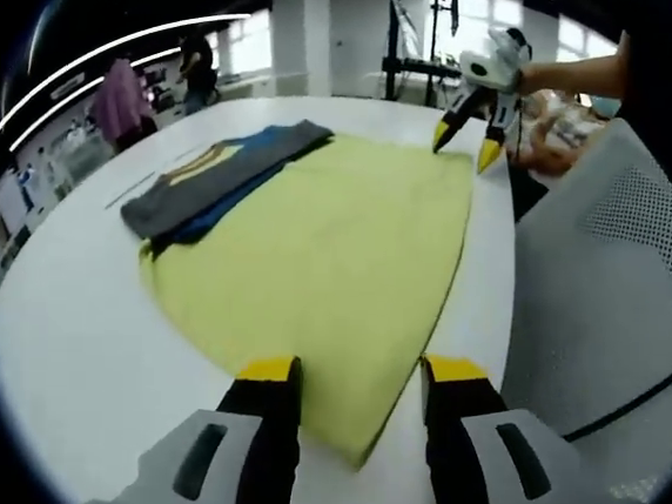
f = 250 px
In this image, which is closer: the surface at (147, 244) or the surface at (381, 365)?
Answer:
The surface at (381, 365).
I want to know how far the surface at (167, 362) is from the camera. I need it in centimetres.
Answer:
12.4 cm.
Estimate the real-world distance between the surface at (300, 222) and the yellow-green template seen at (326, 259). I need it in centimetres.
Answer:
5.1 cm.
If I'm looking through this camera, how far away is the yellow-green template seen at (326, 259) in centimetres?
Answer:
18.2 cm.
